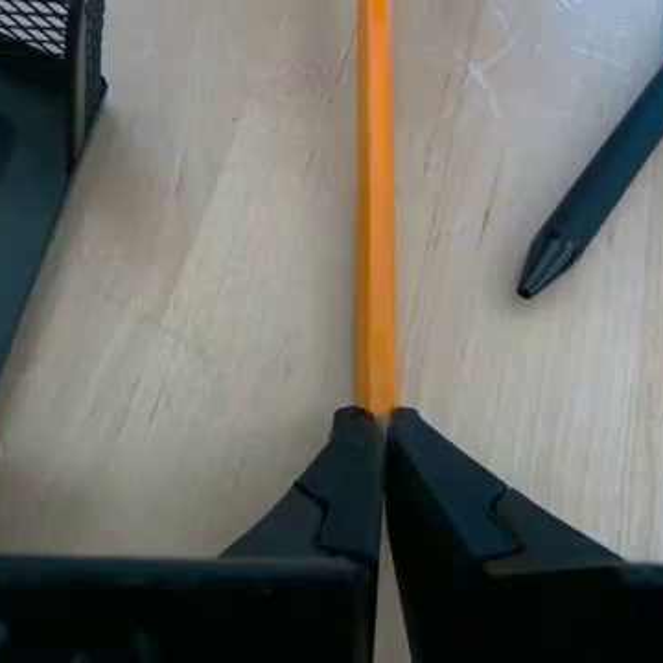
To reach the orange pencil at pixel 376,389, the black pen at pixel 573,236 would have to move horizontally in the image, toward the left.
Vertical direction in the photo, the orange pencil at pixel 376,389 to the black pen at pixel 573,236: up.
